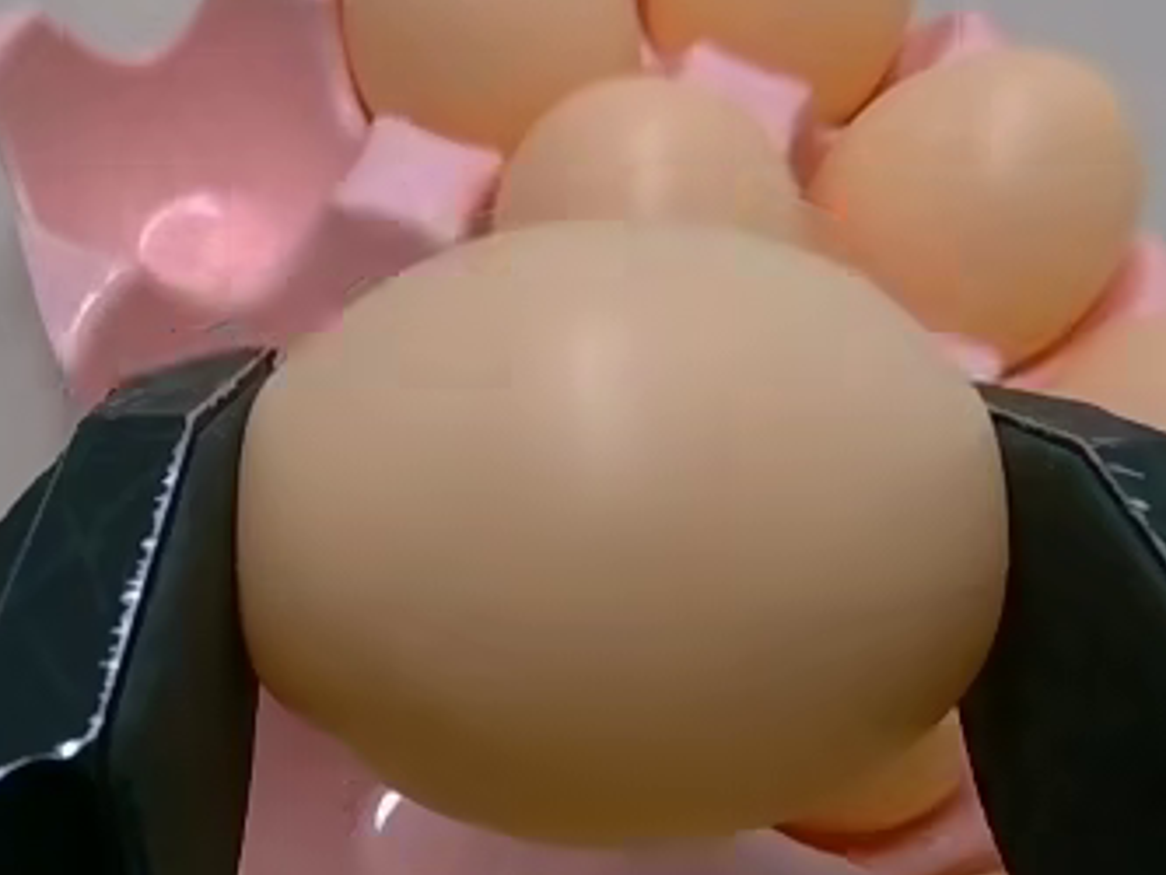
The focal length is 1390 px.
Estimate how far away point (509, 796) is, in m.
0.077
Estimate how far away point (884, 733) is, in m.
0.079
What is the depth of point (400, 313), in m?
0.086
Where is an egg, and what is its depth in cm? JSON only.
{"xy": [625, 516], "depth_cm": 7.4}
